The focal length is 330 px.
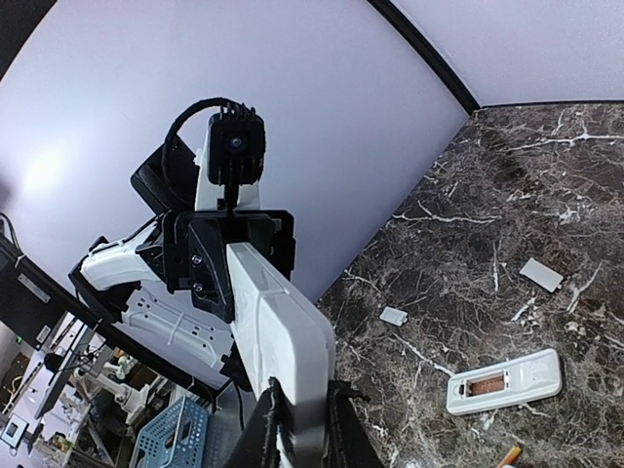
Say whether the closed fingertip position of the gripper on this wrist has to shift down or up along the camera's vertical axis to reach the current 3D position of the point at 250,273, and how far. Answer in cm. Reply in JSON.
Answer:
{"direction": "up", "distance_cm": 3.6}

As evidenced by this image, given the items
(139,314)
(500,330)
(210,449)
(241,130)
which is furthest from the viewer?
(210,449)

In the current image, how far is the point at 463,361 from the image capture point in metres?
0.36

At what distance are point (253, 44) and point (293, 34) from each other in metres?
0.09

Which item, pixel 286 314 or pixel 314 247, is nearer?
pixel 286 314

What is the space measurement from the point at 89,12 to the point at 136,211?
0.47 m

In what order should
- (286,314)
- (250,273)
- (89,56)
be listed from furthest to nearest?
(89,56) > (250,273) > (286,314)

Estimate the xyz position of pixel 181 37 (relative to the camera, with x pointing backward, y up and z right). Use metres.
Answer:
(-0.585, 0.412, -0.253)

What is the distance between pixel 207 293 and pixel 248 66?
1.857 feet

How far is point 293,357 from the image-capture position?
0.08 metres

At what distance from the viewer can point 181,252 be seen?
236mm

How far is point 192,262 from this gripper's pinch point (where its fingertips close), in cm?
15.7

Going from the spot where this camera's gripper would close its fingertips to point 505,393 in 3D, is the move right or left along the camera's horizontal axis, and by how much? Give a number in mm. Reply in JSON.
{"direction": "right", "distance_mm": 203}

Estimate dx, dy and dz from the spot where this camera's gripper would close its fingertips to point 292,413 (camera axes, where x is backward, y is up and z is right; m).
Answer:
(0.012, 0.004, -0.003)

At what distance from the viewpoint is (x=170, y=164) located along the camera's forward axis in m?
0.28

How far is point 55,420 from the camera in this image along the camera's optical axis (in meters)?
2.43

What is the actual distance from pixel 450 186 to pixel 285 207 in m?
0.35

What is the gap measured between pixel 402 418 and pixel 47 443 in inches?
134.23

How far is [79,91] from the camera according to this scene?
562 millimetres

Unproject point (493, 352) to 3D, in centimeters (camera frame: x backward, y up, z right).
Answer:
(-33.0, -13.7, 22.3)

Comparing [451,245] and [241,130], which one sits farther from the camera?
[451,245]

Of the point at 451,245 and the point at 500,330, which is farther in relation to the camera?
the point at 451,245

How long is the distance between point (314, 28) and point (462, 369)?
697mm

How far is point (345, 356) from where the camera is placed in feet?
1.77

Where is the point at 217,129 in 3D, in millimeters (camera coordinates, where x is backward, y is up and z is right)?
(-203, 68, -54)

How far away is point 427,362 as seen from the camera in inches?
15.75

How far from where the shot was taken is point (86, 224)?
63.4 centimetres
